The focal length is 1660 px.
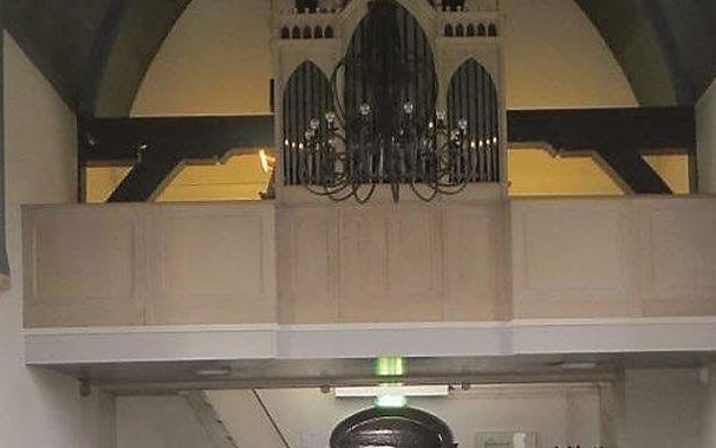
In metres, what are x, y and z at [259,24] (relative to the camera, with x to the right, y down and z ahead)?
(-1.16, -2.35, 19.65)

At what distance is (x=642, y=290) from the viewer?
14.8 meters

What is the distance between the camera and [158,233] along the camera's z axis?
1505 cm

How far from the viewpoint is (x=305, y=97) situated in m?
15.5

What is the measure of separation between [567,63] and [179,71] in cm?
457

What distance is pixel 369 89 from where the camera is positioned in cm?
1472

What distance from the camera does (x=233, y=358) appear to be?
49.2 ft

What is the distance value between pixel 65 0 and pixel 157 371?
12.4ft

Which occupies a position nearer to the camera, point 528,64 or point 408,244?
point 408,244

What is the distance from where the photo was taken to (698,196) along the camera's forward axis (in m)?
14.9

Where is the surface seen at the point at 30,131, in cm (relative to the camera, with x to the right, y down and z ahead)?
(-299, -84, 1528)

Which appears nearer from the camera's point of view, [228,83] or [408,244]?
[408,244]

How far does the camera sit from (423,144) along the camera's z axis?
1446 centimetres

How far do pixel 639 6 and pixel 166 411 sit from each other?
737 cm

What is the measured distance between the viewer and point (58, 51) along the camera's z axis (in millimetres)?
16252

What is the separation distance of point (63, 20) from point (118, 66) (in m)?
2.24

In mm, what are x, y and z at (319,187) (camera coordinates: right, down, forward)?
(-349, -333, 15155)

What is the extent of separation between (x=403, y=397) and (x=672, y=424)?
4.01m

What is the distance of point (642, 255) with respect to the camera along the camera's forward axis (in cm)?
1489

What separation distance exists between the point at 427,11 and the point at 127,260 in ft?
12.1

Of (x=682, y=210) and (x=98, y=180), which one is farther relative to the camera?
(x=98, y=180)
